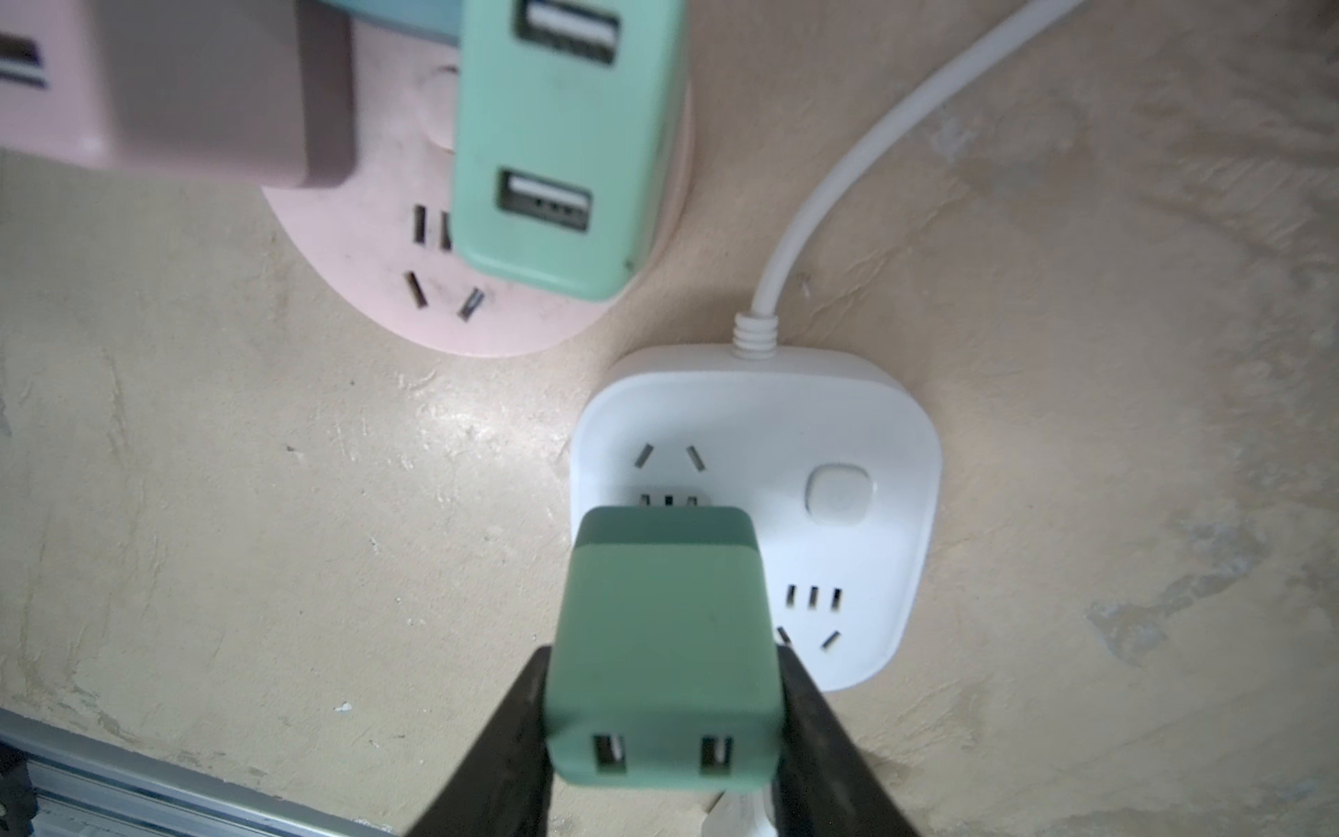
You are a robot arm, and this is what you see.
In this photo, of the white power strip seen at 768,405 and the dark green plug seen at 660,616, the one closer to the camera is the dark green plug.
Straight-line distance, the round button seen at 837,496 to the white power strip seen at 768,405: 0.03 metres.
